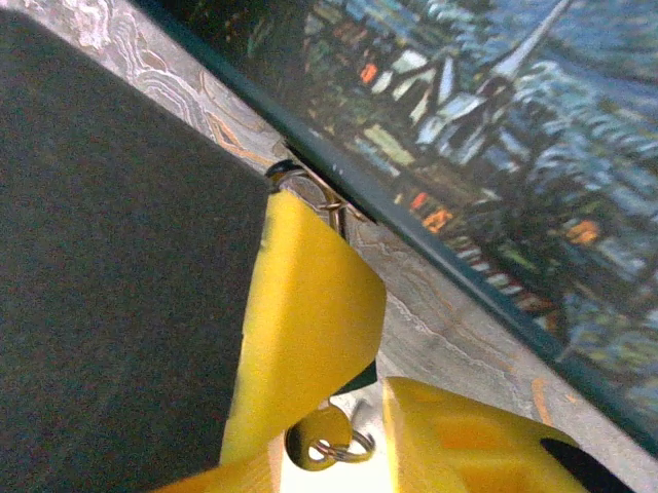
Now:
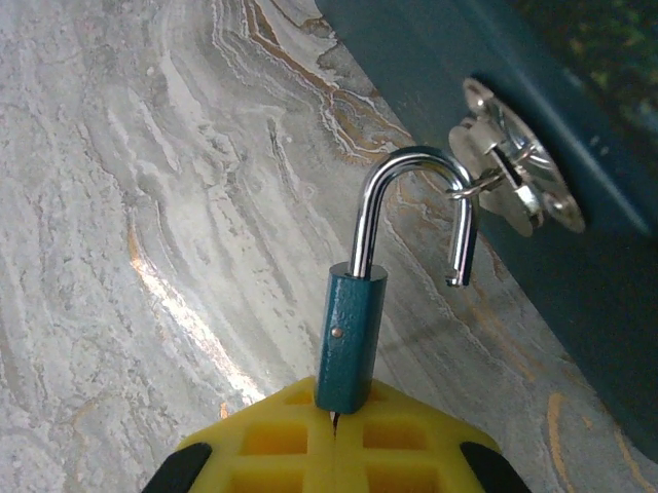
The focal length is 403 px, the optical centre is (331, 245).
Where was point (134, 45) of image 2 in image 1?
hidden
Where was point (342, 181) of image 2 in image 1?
hidden
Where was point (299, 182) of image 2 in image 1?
hidden
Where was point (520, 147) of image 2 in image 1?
moved
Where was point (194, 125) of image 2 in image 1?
hidden
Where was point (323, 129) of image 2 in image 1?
hidden
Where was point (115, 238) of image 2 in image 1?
hidden
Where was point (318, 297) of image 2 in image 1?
hidden
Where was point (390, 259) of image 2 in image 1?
hidden
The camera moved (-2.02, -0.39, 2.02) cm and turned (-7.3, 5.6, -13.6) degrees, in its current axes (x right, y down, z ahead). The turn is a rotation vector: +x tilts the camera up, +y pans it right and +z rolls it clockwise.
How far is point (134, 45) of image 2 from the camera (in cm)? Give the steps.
Same point in image 1: hidden, so can't triangulate
Depth by eye ≈ 13.0 cm
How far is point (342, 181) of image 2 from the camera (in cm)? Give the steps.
Same point in image 1: hidden, so can't triangulate
Depth by eye ≈ 11.6 cm
